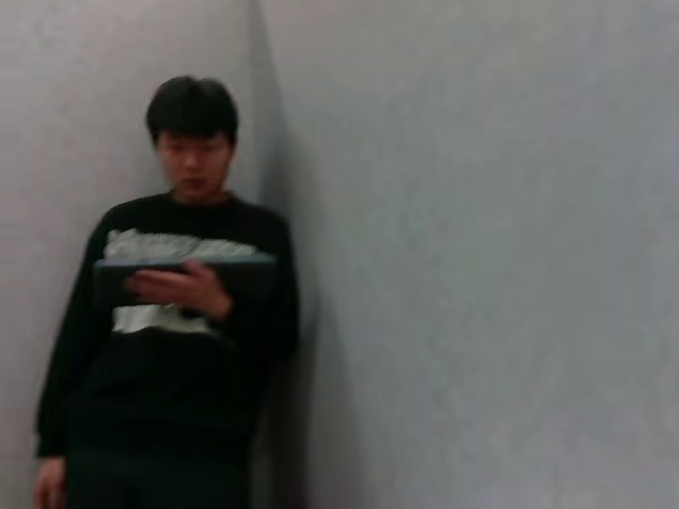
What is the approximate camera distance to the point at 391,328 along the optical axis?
105.4 cm

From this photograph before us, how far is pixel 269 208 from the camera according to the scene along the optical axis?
1557 millimetres

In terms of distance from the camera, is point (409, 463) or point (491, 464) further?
point (409, 463)

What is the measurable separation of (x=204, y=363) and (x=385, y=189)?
0.57 m

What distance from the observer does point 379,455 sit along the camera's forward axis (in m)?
1.11

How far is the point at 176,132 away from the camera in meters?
1.36

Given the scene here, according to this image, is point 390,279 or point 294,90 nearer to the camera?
point 390,279

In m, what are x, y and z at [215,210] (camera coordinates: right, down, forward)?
(-0.280, -0.099, 1.460)

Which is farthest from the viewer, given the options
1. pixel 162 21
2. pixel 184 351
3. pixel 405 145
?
pixel 162 21

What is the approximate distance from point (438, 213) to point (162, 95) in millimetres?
736

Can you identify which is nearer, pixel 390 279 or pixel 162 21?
pixel 390 279

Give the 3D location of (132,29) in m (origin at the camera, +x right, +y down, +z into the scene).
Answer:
(-0.507, -0.554, 1.612)

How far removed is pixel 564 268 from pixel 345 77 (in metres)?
0.65

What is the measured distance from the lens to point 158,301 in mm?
1254

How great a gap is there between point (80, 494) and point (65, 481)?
4.9 cm

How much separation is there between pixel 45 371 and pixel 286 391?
0.54 meters

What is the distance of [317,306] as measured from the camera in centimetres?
133.4

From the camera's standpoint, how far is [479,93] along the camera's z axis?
842 millimetres

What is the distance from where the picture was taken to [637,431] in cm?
62.3

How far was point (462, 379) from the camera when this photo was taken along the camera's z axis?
34.71 inches

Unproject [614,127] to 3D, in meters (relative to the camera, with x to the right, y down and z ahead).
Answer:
(0.273, -0.126, 0.644)

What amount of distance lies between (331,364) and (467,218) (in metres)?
0.53

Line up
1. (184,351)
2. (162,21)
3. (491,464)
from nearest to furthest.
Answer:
1. (491,464)
2. (184,351)
3. (162,21)
